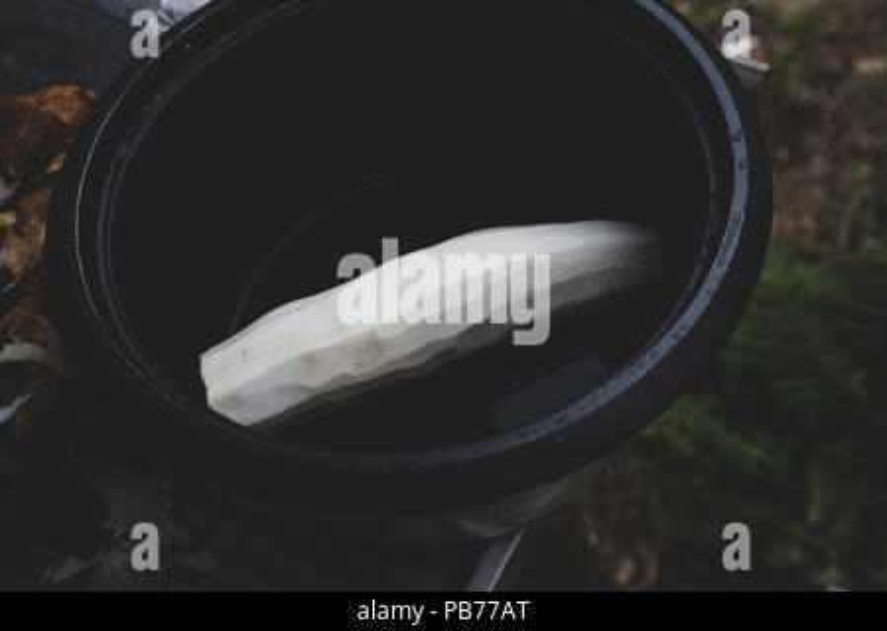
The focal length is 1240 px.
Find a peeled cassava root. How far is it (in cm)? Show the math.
Pixel: (422, 312)
Opposite edges: (209, 387), (655, 237)
Apparent size = √((655 - 209)² + (387 - 237)²) = 471 px
True size ≈ 21.0 cm
Distance from the camera = focal length · true size / apparent size = 1240 · 21.0 / 471 = 55.3 cm
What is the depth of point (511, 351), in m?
0.608
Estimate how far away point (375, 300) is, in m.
0.555
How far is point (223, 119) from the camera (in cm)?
58.3
